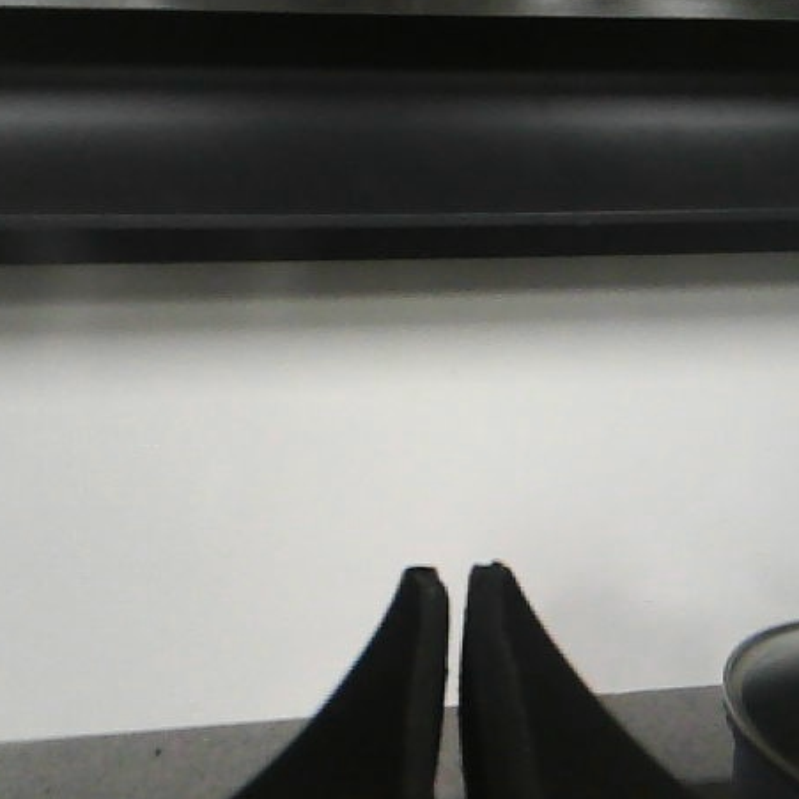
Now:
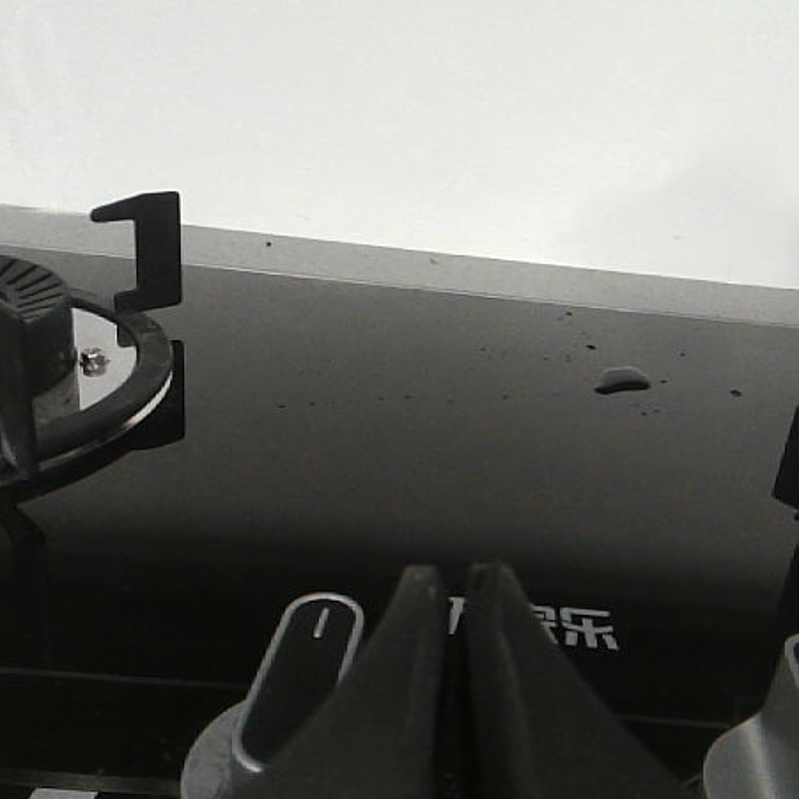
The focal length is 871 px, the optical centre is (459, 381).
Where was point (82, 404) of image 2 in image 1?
out of view
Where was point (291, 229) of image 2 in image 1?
[180, 720]
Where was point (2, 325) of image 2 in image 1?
out of view
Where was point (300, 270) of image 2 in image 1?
[190, 797]
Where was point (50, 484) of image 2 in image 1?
out of view
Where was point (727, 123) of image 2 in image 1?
[583, 556]
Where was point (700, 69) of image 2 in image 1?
[549, 518]
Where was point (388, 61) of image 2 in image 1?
[258, 559]
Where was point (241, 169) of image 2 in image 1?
[123, 676]
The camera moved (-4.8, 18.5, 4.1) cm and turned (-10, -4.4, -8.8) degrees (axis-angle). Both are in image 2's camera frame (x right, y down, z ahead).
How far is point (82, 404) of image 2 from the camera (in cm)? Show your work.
Match in image 1: out of view, so can't triangulate
Estimated depth ≈ 31.2 cm
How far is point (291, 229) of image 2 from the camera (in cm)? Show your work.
Match in image 1: (180, 720)
Lens distortion: small
Corrected for the turn = (180, 720) rotated by (10, 4.4, 8.8) degrees = (229, 512)
Parallax in y = 512 - 229 = 283 px
Pixels from centre = 512 - 381 = 131 px
Depth = (focal length × move down - pixels from centre × move ahead) / parallax = (871 × 18.5 - 131 × 4.1) / 283 = (16113.5 - 537.1) / 283 = 15576.4 / 283 = 55.0 cm
